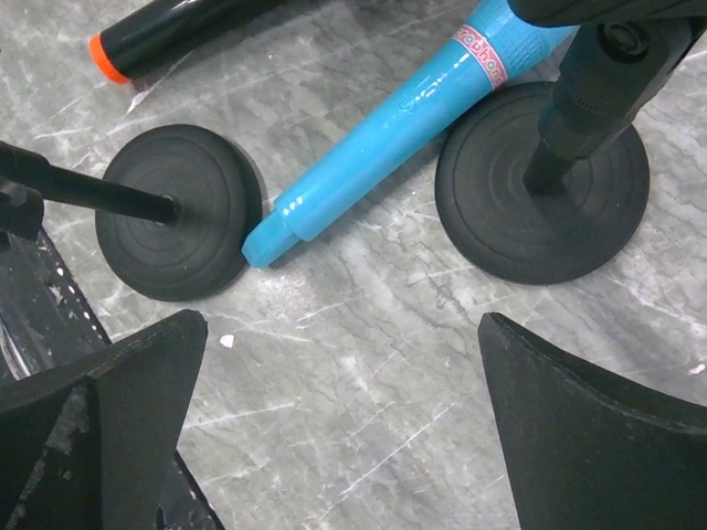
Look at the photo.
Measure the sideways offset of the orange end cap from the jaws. 0.160 m left
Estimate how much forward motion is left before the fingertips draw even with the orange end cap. 0.214 m
